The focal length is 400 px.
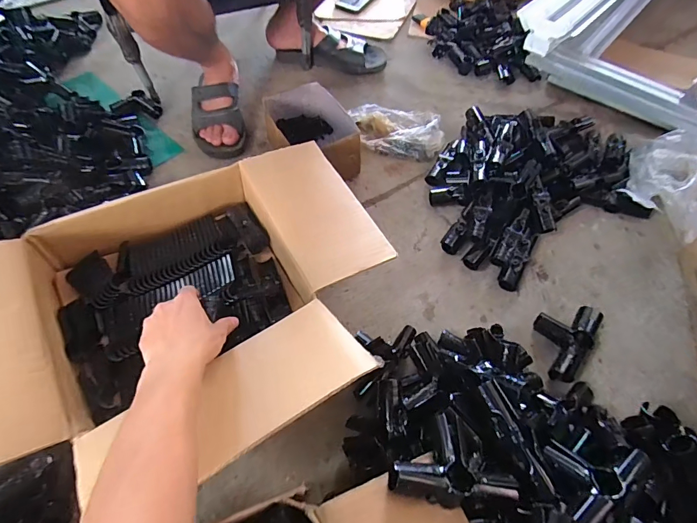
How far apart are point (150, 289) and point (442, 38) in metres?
0.998

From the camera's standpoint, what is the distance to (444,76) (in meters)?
1.084

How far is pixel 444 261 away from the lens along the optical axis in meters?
0.727

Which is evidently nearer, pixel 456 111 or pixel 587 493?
pixel 587 493

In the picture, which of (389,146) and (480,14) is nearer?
(389,146)

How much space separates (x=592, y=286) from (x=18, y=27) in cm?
141.5

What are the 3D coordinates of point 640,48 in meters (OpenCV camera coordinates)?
(0.917, -0.671, 1.269)

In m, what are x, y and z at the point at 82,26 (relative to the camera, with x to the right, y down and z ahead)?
(-0.723, -0.637, 1.095)

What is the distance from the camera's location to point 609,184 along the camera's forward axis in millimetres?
810

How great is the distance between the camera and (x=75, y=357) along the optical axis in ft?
1.778

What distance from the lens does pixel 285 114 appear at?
879mm

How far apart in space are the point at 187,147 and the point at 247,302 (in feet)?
1.491

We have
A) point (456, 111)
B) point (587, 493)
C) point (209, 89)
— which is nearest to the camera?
point (587, 493)

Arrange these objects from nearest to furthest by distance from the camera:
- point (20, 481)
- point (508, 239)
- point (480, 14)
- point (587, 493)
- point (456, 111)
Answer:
point (587, 493), point (20, 481), point (508, 239), point (456, 111), point (480, 14)

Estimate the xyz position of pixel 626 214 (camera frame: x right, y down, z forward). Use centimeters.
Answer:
(54.5, -9.3, 79.2)

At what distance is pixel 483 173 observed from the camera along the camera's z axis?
76.1cm

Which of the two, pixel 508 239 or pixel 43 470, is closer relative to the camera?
pixel 43 470

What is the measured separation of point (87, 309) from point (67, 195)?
25.5 cm

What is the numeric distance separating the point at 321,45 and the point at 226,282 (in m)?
0.721

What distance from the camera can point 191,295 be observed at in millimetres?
484

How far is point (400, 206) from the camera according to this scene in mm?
804

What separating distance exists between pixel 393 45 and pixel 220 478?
1.127 meters

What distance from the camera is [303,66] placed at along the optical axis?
1.042m
